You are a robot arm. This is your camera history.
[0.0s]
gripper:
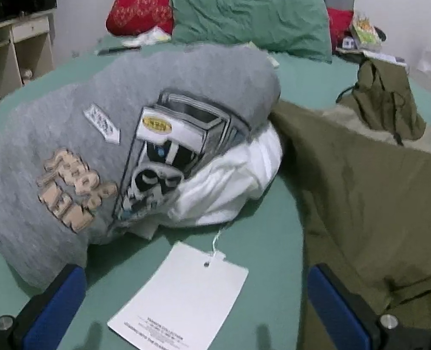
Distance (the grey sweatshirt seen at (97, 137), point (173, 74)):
3.3 inches
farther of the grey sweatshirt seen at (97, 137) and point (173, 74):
point (173, 74)
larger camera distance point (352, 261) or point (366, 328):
point (352, 261)
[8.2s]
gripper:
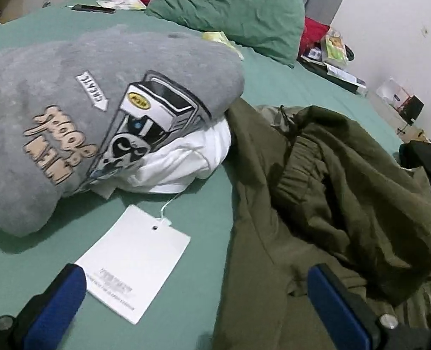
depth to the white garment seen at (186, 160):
9.5 inches
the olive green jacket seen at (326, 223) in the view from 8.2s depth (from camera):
10.3 inches
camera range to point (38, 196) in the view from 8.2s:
5.6 inches
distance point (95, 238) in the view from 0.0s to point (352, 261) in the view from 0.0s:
7.6 inches
